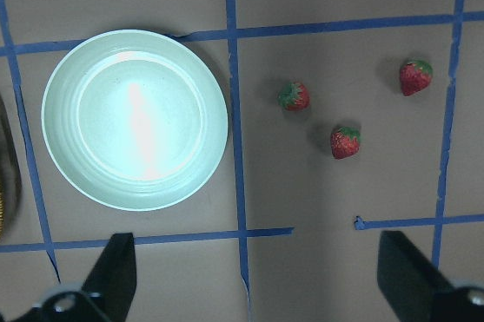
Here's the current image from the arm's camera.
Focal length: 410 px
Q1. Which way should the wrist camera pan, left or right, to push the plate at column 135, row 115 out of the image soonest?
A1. Right

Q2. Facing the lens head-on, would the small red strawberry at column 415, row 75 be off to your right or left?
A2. Left

